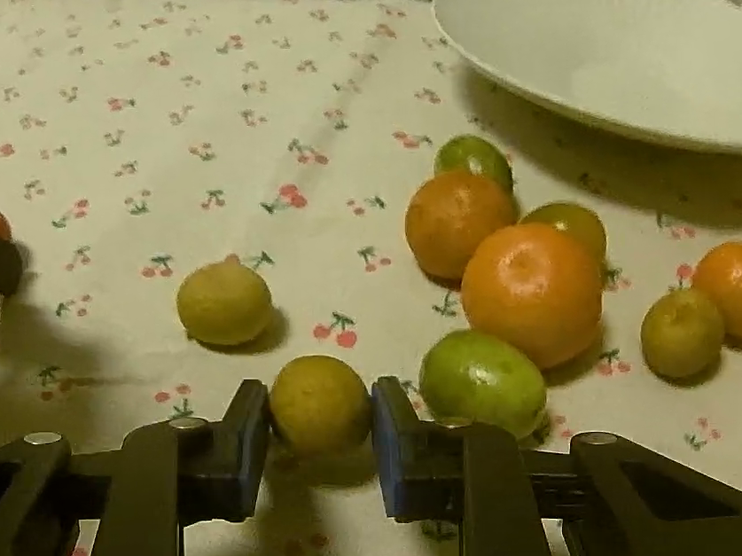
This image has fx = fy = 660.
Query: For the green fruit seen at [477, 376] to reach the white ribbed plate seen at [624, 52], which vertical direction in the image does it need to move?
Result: up
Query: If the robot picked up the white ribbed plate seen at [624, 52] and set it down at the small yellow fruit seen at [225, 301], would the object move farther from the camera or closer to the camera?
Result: closer
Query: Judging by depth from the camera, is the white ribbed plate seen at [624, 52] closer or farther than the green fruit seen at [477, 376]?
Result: farther
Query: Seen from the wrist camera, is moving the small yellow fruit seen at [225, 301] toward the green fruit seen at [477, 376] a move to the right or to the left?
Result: right
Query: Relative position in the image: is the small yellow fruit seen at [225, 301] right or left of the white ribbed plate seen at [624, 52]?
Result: left
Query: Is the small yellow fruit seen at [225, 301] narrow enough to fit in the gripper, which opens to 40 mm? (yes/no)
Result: yes
